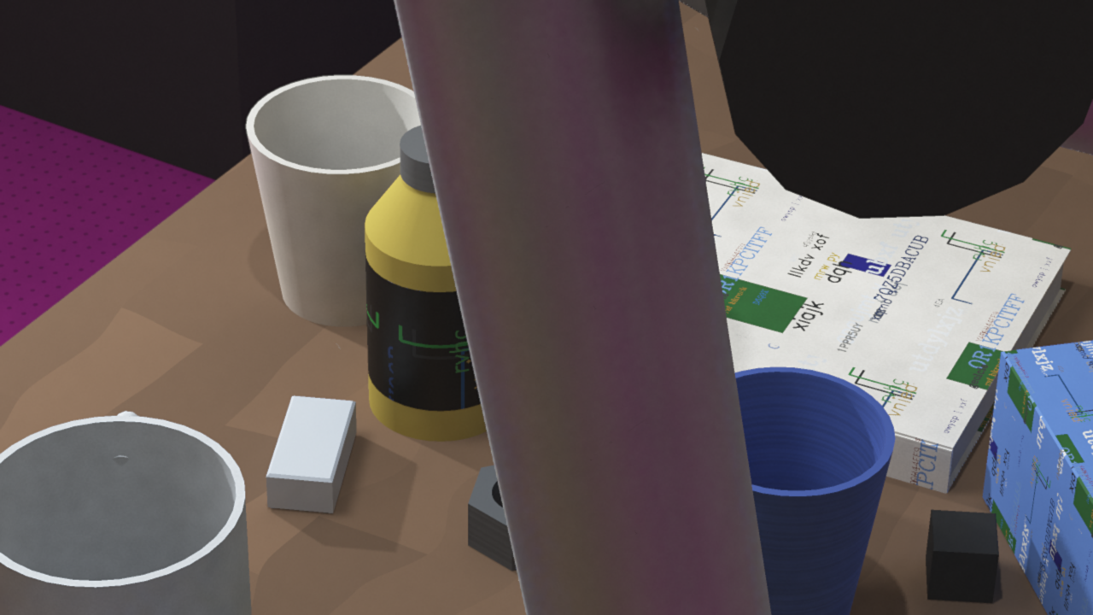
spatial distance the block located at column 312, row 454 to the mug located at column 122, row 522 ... 4.4 inches
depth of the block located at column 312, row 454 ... 44.0 inches
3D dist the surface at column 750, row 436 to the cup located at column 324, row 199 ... 8.6 inches
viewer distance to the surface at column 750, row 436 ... 41.5 inches
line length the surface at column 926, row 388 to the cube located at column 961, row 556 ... 4.1 inches
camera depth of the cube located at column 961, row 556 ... 42.0 inches
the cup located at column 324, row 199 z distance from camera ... 46.1 inches
